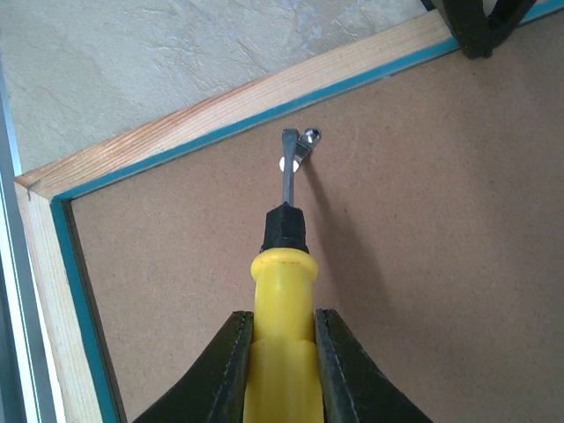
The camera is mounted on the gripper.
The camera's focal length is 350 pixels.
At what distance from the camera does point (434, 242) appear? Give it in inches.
5.3 in

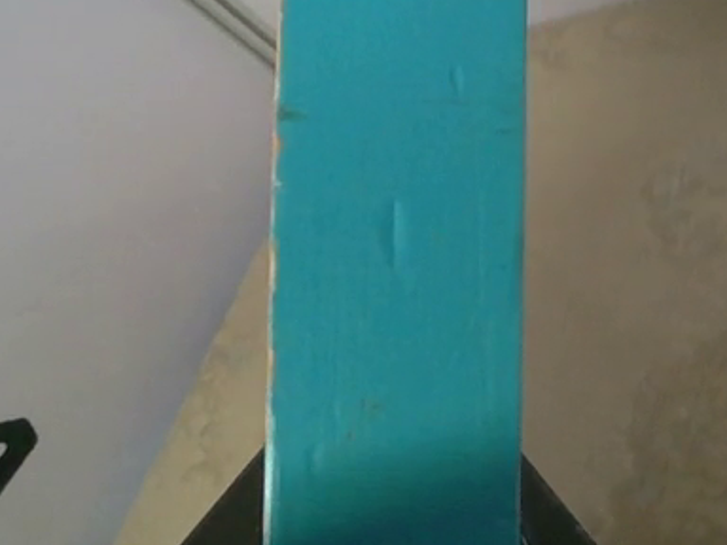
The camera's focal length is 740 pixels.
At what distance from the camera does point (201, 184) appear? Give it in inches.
32.1 in

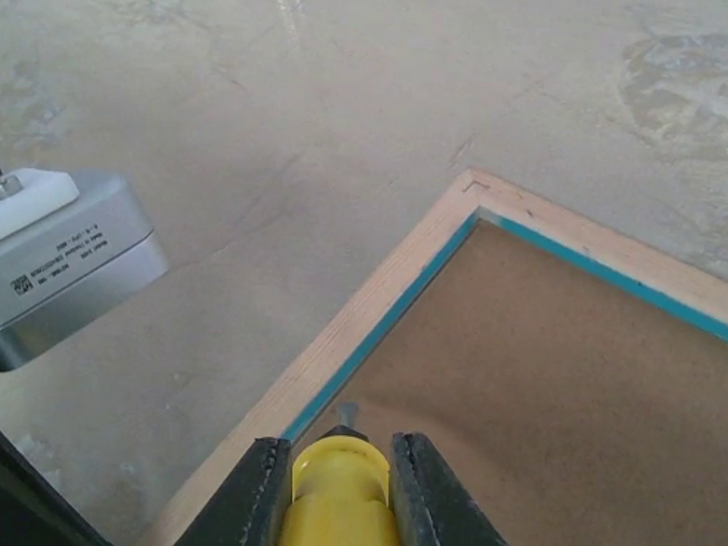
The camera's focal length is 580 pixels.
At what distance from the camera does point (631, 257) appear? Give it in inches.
8.1 in

